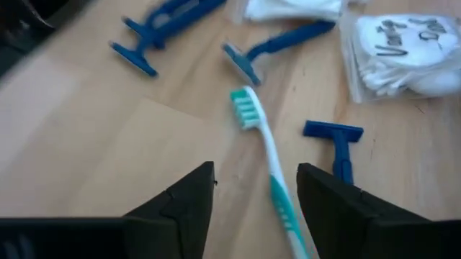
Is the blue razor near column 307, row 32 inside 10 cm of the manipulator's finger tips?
nope
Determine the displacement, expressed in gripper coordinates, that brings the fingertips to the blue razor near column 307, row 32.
5.4 cm right; 6.5 cm up; 12.2 cm forward
